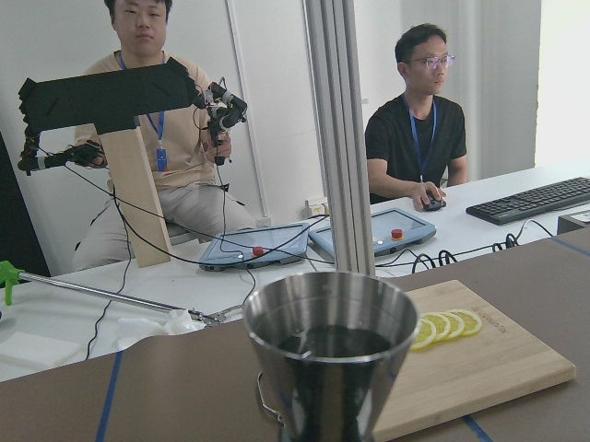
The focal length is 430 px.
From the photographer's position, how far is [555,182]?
1387mm

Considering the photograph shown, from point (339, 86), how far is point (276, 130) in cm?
201.8

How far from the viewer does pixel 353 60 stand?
0.61 meters

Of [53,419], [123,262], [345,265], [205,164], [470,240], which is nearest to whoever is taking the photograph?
[53,419]

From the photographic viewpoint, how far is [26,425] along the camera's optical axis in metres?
0.55

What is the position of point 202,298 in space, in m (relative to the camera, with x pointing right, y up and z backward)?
(-0.221, -0.179, -1.017)

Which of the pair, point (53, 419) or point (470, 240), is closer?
point (53, 419)

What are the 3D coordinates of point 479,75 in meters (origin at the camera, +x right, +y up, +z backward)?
(1.043, 0.842, -2.424)

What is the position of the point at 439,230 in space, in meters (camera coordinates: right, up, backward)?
(0.402, -0.020, -1.198)

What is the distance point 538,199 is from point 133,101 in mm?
1172

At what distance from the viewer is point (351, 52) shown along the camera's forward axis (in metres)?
0.60

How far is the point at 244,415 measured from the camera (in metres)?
0.51

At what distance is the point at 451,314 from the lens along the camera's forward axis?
0.59m

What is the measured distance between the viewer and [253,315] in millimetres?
233

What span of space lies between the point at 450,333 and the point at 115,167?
0.97m

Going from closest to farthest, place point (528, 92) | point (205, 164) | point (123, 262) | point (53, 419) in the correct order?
1. point (53, 419)
2. point (123, 262)
3. point (205, 164)
4. point (528, 92)

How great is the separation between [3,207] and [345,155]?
221.4 centimetres

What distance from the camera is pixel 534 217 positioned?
118.1cm

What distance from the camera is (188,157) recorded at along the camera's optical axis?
165.8 centimetres

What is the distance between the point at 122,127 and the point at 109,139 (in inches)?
1.86

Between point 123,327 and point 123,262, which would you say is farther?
point 123,262

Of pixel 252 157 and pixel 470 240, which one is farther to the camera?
pixel 252 157

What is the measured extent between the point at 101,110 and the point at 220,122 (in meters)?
0.32
